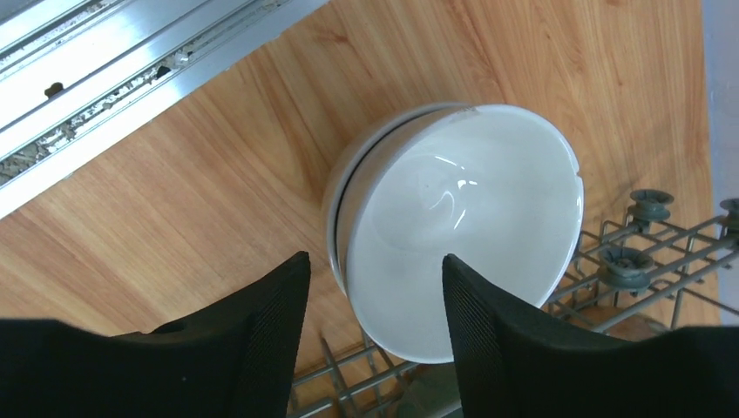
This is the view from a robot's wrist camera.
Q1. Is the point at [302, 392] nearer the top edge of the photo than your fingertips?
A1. no

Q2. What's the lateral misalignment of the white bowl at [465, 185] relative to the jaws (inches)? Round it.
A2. right: 2 in

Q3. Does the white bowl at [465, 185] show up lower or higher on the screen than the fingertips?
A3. higher

